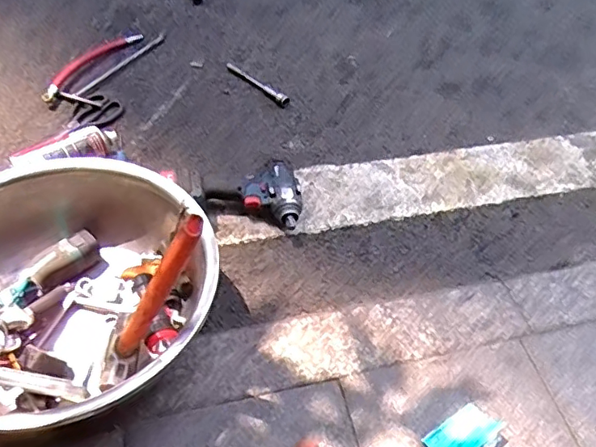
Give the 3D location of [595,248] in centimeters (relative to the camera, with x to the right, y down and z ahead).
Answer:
(53.4, 4.5, 96.1)

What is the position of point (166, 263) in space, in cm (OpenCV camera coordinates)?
(-14.6, 4.4, 62.1)

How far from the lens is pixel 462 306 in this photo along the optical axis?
884 millimetres

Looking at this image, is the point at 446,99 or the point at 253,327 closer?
the point at 253,327

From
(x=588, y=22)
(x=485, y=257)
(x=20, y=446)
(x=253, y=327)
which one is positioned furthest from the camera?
(x=588, y=22)

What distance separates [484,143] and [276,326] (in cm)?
60.3

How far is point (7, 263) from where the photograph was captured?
87.9 cm

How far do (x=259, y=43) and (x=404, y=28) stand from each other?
369 mm

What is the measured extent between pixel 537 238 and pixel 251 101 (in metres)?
0.645

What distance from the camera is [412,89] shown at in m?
1.242

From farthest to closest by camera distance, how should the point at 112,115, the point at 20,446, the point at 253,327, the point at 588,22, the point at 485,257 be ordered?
the point at 588,22 > the point at 112,115 > the point at 485,257 > the point at 253,327 > the point at 20,446

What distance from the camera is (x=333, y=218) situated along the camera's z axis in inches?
38.81

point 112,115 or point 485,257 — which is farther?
point 112,115

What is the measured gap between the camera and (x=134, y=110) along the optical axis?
116.5cm

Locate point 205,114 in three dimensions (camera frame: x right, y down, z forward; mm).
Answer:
(-193, -228, 1165)

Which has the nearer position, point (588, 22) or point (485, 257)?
point (485, 257)

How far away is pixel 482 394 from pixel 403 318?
0.532 ft

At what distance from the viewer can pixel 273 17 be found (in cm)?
142.1

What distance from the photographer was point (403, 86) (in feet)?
4.087

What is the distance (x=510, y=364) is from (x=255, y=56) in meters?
0.892

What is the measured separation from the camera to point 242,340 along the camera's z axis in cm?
83.3

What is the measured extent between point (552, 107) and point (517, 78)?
12.0cm

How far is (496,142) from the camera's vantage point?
113.5 cm
